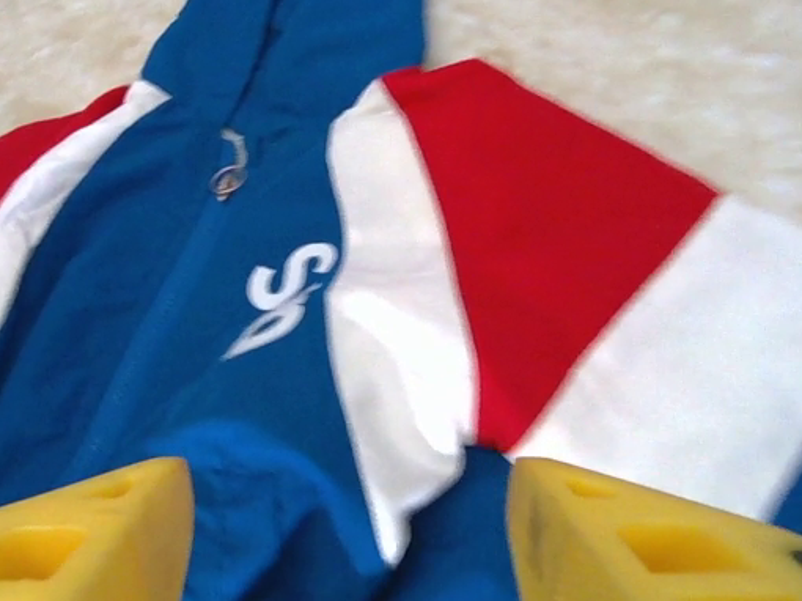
How far must I translate sideways so my jaws align with the zipper slider (inches)?
2.7in to the left.
What is the depth value of the zipper slider (inches)?
14.2in.
